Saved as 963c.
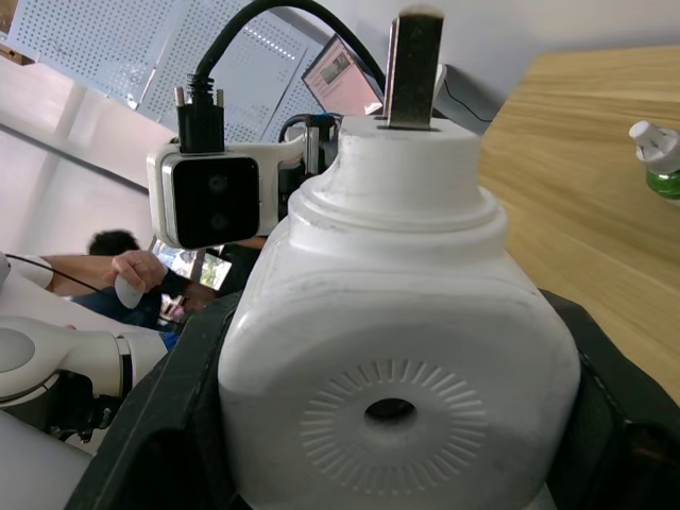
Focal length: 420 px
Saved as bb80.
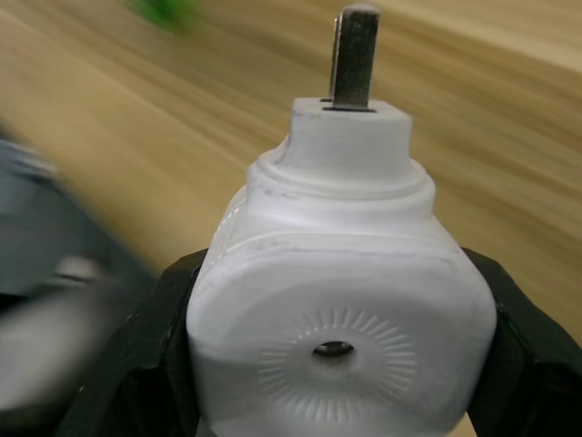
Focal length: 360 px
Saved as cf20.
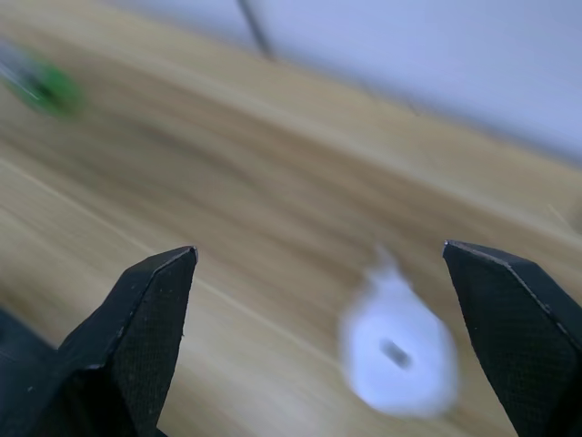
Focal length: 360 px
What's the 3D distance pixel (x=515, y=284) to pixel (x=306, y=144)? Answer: ~21.9 cm
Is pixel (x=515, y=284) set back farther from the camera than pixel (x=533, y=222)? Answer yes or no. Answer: no
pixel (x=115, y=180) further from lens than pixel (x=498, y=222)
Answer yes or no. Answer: yes
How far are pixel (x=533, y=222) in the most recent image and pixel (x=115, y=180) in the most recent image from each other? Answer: ~31.5 cm
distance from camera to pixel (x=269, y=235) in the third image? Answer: ~26.1 cm
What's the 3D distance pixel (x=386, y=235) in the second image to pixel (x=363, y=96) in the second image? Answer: ~2.7 cm
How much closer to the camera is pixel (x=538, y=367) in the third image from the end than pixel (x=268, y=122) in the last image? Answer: 22.4 cm
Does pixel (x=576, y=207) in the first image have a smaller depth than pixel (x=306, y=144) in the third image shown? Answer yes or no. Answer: no
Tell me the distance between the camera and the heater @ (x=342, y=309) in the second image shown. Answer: ~6.1 cm
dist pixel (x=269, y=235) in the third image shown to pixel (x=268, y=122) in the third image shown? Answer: ~9.3 cm
